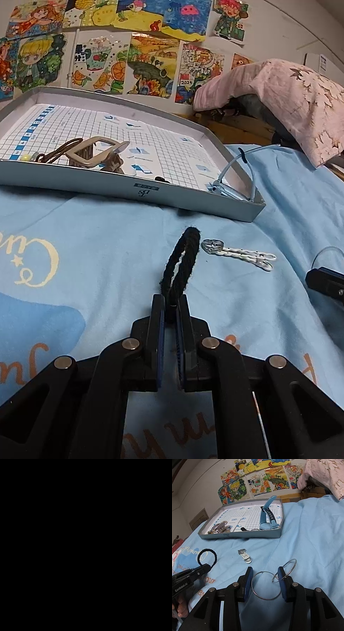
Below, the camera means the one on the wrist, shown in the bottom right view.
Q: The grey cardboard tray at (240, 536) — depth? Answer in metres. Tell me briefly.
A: Roughly 0.238 metres from the viewpoint.
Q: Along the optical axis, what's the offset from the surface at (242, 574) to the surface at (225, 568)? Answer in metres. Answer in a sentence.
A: I'd say 0.036 metres.
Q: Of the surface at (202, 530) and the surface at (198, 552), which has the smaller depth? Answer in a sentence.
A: It's the surface at (198, 552).
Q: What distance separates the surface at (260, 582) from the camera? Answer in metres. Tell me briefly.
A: Looks like 0.104 metres.
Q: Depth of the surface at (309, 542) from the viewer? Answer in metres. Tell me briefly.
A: 0.119 metres from the camera.
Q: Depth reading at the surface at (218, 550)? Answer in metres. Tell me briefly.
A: About 0.230 metres.
